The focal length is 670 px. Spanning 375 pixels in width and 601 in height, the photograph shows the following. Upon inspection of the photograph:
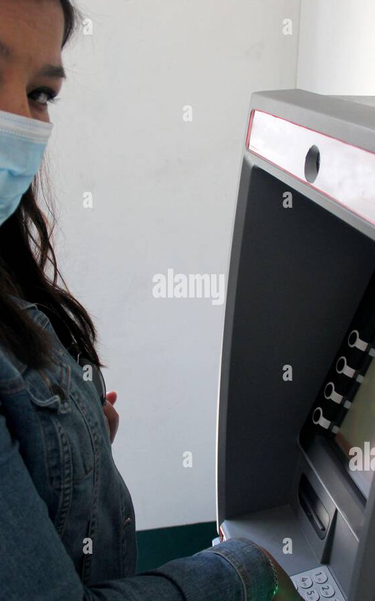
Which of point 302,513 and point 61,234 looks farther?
point 61,234

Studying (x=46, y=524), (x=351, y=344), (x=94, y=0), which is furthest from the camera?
(x=94, y=0)

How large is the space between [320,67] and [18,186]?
119 centimetres

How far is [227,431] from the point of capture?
129 cm

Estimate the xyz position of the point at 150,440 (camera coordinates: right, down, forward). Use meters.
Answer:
(-0.13, 0.50, 2.39)

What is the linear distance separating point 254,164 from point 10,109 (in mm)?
409

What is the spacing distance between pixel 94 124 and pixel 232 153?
0.44m

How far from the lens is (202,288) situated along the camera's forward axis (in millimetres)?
2287

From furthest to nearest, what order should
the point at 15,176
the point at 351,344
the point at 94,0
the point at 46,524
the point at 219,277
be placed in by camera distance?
the point at 219,277
the point at 94,0
the point at 351,344
the point at 15,176
the point at 46,524

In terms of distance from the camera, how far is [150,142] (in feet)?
6.84

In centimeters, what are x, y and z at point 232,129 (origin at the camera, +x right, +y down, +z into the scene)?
(14, -54, 211)

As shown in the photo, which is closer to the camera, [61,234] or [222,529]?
[222,529]

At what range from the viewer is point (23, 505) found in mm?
663

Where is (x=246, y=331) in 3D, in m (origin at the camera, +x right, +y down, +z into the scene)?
(0.11, 0.06, 1.22)

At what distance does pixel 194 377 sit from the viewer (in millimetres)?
2367

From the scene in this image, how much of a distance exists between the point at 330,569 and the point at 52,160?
1.41m

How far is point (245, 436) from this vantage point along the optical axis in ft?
4.26

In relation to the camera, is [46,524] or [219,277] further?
[219,277]

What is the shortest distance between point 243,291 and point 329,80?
843 millimetres

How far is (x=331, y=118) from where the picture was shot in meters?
0.80

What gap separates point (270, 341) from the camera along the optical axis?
1.24 m

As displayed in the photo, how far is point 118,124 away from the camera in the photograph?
2050mm

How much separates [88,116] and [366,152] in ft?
4.75
